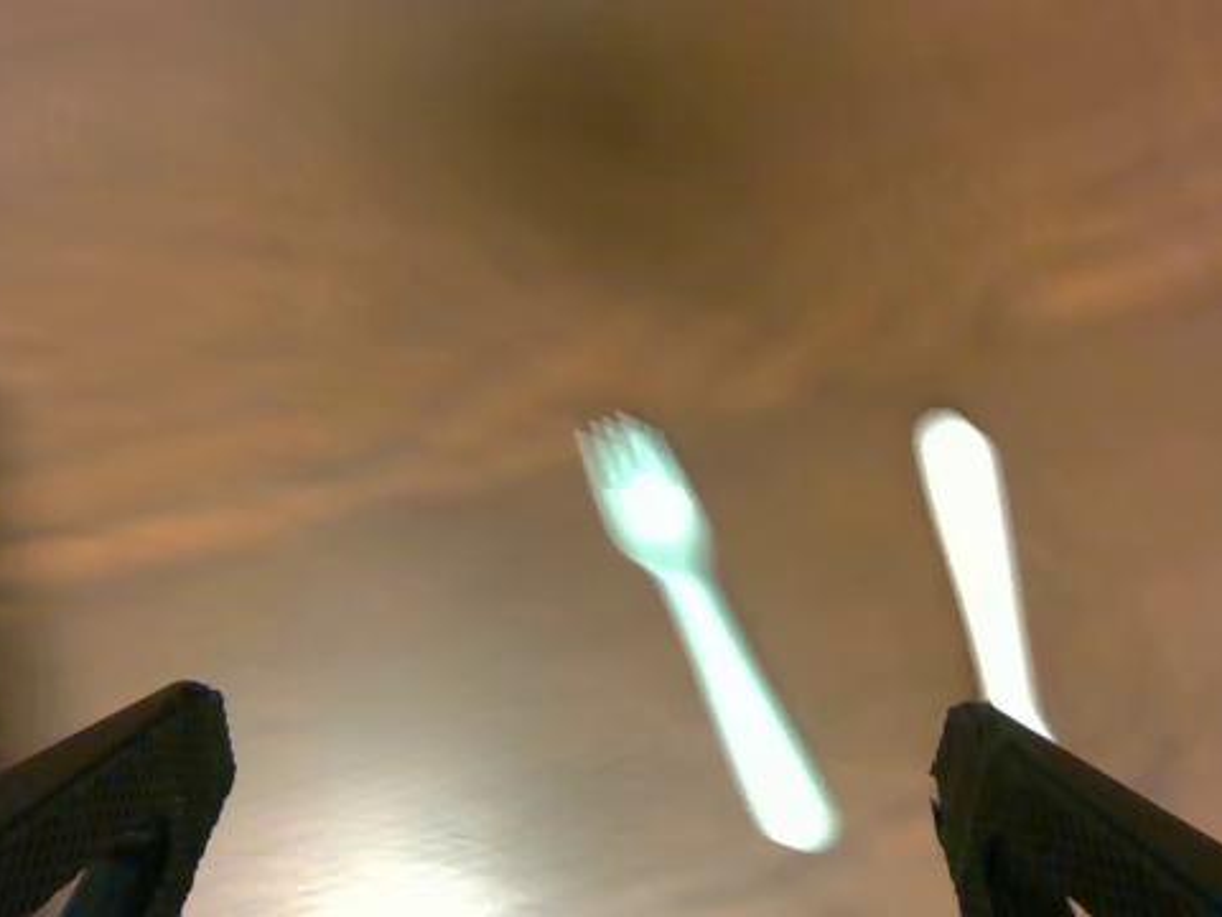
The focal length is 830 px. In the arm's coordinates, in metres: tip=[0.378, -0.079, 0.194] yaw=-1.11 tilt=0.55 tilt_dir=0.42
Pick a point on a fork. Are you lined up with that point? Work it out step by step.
Fork: pixel (653, 513)
Where the gripper would land: (563, 621)
Gap right in the image ≈ 0.032 m
Gap up in the image ≈ 0.039 m
Image right, in the arm's axes = (cos(yaw), sin(yaw)) = (cos(-1.11), sin(-1.11)) = (0.445, -0.896)
Image up, in the arm's axes = (-sin(yaw), cos(yaw)) = (0.896, 0.445)
Move = gap right × image right + gap up × image up = 0.032 × (0.445, -0.896) + 0.039 × (0.896, 0.445) = (0.049, -0.011) m
New position = tip + move = (0.378, -0.079) + (0.049, -0.011) = (0.427, -0.090) m
Distance to move = √(0.049² + (-0.011)²) = 0.050 m
Lined up (within 0.02 m)? 0.050 ≥ 0.02, so no
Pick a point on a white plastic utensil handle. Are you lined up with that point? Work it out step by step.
White plastic utensil handle: pixel (782, 788)
Where the gripper would land: (563, 621)
Gap right in the image ≈ 0.078 m
Gap up in the image ≈ -0.058 m
Image right, in the arm's axes = (cos(yaw), sin(yaw)) = (cos(-1.11), sin(-1.11)) = (0.445, -0.896)
Image up, in the arm's axes = (-sin(yaw), cos(yaw)) = (0.896, 0.445)
Move = gap right × image right + gap up × image up = 0.078 × (0.445, -0.896) + (-0.058) × (0.896, 0.445) = (-0.017, -0.096) m
New position = tip + move = (0.378, -0.079) + (-0.017, -0.096) = (0.361, -0.175) m
Distance to move = √((-0.017)² + (-0.096)²) = 0.097 m
Lined up (within 0.02 m)? 0.097 ≥ 0.02, so no
